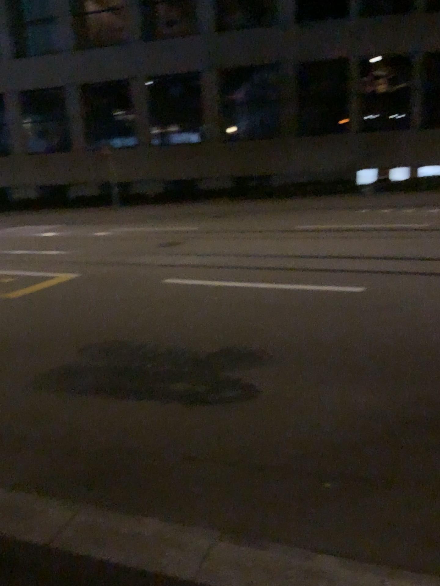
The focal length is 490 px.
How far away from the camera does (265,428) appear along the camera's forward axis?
324 cm

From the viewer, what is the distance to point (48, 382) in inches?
164

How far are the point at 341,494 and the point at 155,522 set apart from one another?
960 mm

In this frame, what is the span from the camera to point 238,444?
308cm

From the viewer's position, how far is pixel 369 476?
268 cm

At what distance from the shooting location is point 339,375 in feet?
12.8

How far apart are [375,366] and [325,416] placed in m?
0.91

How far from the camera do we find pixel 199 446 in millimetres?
3086

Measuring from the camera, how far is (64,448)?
3174 mm

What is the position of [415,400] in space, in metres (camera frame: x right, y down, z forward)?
(1.35, 0.79, 3.39)

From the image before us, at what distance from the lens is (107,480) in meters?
2.80

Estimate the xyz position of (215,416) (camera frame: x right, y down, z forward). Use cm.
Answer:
(-3, 91, 343)

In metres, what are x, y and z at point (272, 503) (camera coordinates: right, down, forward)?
(0.28, 1.11, 2.53)

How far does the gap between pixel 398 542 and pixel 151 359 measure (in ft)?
9.01

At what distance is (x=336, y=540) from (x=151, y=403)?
1818mm

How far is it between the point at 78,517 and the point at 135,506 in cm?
29

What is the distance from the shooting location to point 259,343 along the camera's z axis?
15.4 feet
